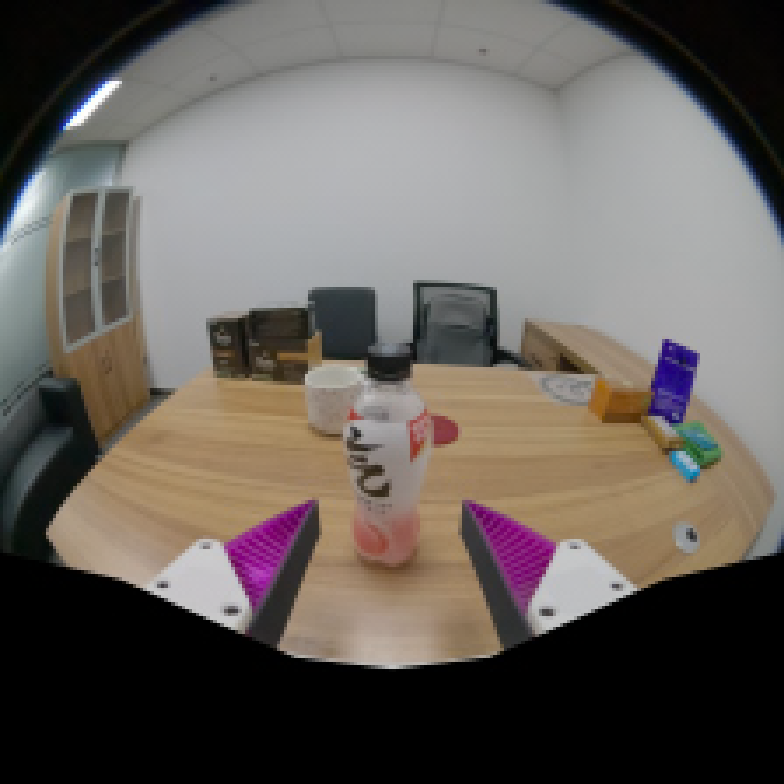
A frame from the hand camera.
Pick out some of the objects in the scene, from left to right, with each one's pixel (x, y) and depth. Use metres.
black box: [229, 351]; 0.635 m
black box: [264, 320]; 0.596 m
black box: [285, 362]; 0.629 m
white mug: [330, 393]; 0.432 m
dark gray chair: [344, 316]; 1.553 m
plastic drink bottle: [386, 435]; 0.196 m
red round coaster: [442, 428]; 0.501 m
black mesh office chair: [453, 323]; 1.316 m
wooden cabinet: [544, 348]; 1.232 m
orange box: [614, 400]; 0.499 m

